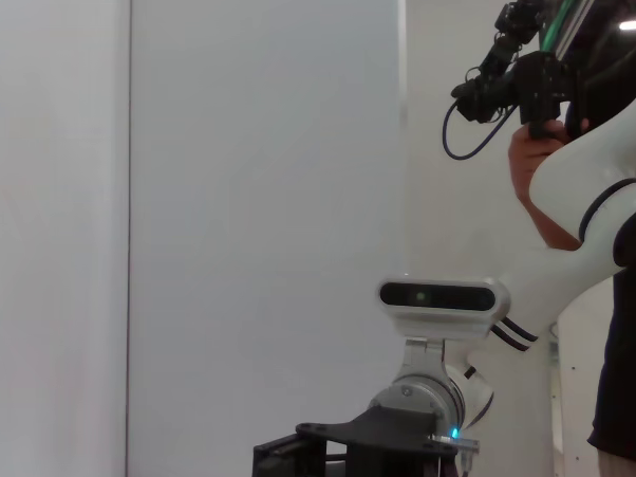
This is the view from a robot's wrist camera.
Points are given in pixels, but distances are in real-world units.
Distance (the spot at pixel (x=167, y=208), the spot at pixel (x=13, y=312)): 28 centimetres
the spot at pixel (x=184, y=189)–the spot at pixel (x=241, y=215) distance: 9 centimetres
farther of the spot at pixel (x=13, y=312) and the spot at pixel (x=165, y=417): the spot at pixel (x=165, y=417)
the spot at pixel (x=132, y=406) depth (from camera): 89 centimetres
